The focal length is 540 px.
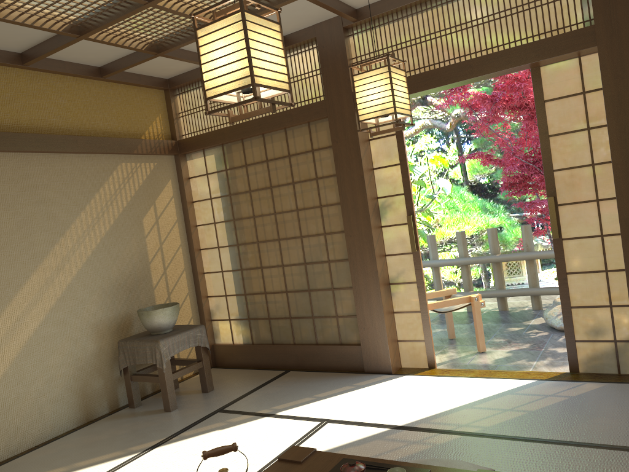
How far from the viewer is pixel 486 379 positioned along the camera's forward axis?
13.4 feet

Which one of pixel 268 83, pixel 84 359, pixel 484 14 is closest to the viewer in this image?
pixel 268 83

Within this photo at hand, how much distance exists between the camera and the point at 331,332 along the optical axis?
494cm

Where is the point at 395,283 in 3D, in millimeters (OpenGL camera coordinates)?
(698, -403, -4673)

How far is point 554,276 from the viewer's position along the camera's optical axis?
32.0ft

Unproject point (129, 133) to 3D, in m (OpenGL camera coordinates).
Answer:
(-1.75, 0.97, -5.15)

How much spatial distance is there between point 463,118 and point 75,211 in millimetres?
7513

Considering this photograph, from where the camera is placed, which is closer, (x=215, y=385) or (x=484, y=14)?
(x=484, y=14)

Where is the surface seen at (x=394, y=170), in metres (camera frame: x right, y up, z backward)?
(0.67, 0.55, -4.57)

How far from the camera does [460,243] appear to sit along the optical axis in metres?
6.96

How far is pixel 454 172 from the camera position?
10.2 m

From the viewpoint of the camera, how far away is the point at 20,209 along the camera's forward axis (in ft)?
13.8

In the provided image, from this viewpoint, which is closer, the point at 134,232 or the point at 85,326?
the point at 85,326

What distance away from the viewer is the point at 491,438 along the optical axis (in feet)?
10.2

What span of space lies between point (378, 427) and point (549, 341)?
8.21 ft

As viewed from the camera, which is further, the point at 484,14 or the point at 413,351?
the point at 413,351

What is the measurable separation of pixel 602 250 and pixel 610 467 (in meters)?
1.67

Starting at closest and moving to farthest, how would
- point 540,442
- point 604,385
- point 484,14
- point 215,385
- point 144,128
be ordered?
point 540,442 → point 604,385 → point 484,14 → point 215,385 → point 144,128

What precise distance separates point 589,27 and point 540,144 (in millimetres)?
813

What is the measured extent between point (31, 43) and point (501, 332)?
16.6 feet

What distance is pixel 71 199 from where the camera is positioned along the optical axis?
4.58m

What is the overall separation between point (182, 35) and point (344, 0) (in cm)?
129

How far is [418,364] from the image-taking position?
15.3ft
